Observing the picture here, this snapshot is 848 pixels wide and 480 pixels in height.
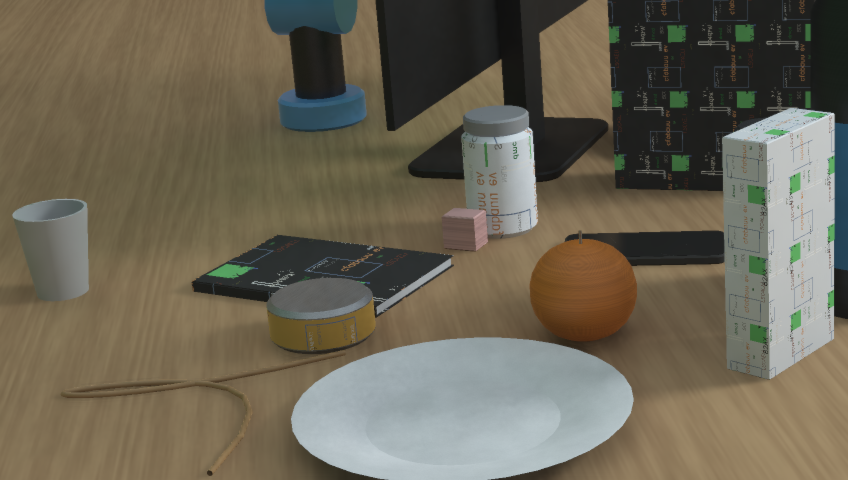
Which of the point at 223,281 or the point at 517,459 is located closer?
the point at 517,459

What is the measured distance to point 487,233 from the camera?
1.48 meters

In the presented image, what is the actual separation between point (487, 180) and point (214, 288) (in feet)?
0.87

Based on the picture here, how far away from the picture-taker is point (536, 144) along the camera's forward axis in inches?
68.67

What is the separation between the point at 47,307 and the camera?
4.615 ft

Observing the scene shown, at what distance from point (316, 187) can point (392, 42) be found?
0.29m

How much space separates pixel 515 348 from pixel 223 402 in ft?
0.72

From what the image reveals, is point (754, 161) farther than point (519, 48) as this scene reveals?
No

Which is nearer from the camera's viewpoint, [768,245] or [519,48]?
[768,245]

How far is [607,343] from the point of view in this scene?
4.037ft

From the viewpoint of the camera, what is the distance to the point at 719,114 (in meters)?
1.54

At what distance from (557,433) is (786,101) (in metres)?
0.57

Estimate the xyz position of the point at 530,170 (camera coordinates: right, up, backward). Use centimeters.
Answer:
(9.8, 6.4, -147.5)

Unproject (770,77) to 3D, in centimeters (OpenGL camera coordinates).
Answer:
(32.6, 15.3, -151.6)

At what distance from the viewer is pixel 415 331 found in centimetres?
128.5

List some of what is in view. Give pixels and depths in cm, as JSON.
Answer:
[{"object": "phone", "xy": [664, 246], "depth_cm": 140.5}]

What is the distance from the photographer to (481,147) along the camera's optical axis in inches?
57.30

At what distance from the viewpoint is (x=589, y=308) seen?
119.7 cm
